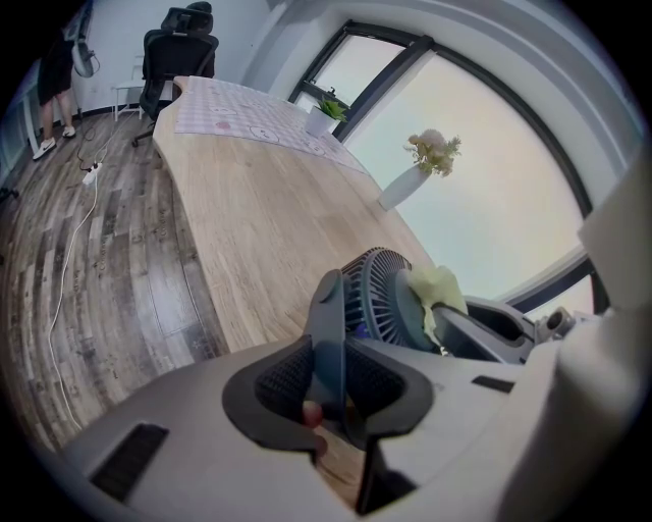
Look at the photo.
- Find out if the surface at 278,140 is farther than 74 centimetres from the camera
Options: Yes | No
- No
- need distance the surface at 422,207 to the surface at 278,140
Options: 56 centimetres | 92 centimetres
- 92 centimetres
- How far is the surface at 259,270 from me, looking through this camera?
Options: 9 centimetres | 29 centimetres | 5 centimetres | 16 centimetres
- 16 centimetres
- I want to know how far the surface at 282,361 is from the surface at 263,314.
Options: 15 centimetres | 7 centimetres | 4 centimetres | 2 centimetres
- 7 centimetres
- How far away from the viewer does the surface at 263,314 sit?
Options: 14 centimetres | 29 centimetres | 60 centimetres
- 14 centimetres
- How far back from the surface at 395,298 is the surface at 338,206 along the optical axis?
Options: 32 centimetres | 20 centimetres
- 20 centimetres
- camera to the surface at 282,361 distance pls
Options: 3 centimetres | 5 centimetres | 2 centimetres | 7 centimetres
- 7 centimetres
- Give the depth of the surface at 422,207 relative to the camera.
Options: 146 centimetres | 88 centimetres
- 88 centimetres
